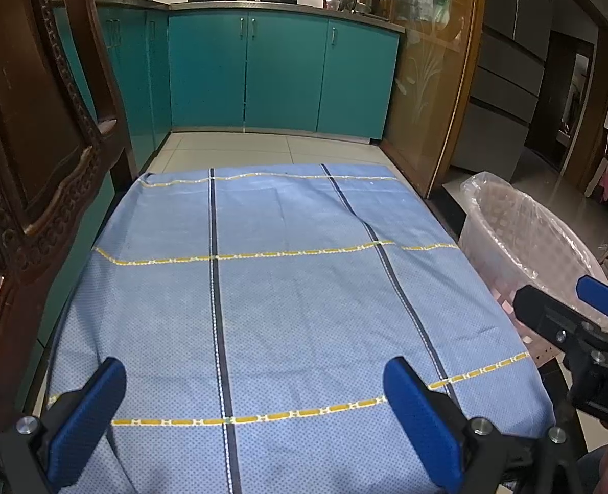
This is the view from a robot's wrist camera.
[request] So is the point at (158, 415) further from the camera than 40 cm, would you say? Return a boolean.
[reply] False
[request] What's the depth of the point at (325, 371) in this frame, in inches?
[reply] Somewhere near 9.4 in.
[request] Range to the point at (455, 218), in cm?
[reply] Estimated at 137.0 cm.
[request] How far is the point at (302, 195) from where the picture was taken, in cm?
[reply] 42.4 cm.
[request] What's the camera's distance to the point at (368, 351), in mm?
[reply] 260 mm, roughly.
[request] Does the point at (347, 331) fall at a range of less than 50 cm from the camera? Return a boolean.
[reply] True
